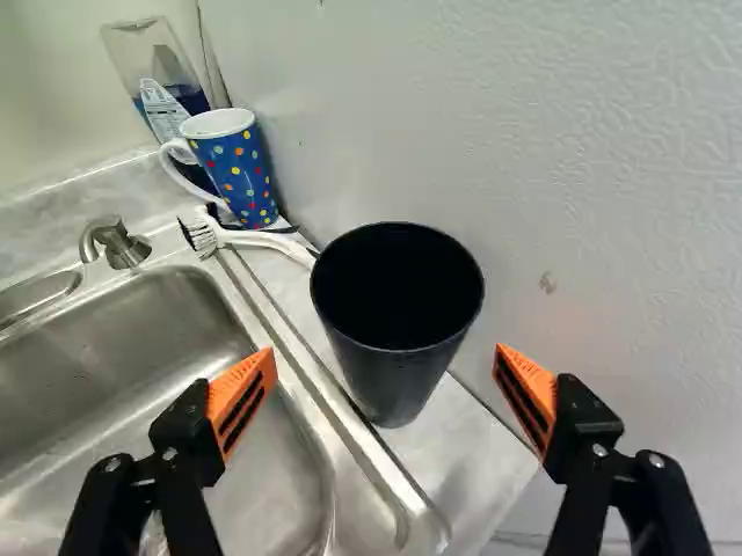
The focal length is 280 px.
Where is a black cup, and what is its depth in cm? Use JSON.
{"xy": [395, 286], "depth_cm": 19.9}
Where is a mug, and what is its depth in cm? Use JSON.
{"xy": [220, 141], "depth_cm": 31.8}
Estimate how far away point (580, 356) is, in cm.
15.2
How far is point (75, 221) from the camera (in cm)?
38.6
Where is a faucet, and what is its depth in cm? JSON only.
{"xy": [128, 249], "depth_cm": 37.3}
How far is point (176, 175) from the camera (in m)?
0.36
